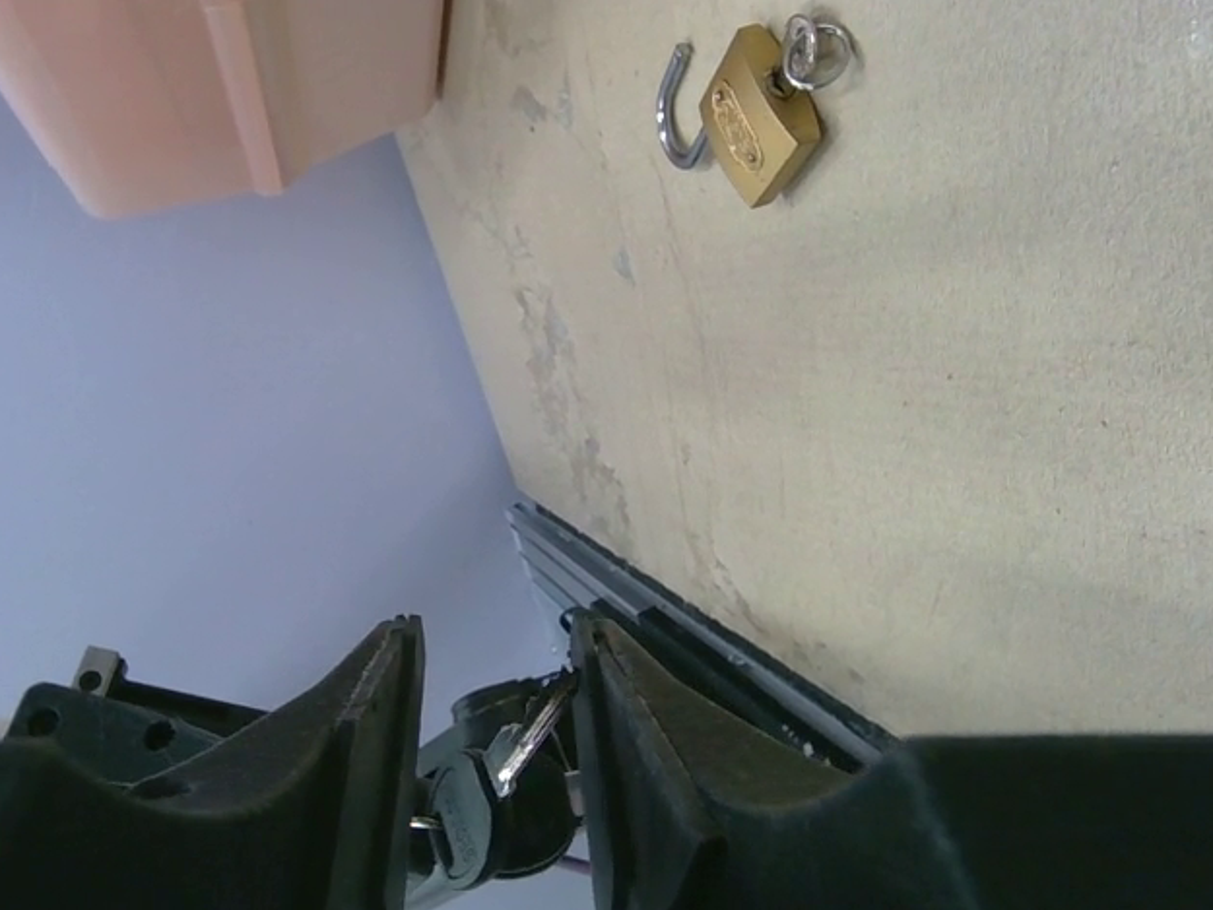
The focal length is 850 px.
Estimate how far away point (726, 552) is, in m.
0.37
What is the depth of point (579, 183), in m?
0.37
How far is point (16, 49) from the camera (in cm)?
33.4
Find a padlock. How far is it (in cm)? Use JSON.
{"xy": [759, 119], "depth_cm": 21.9}
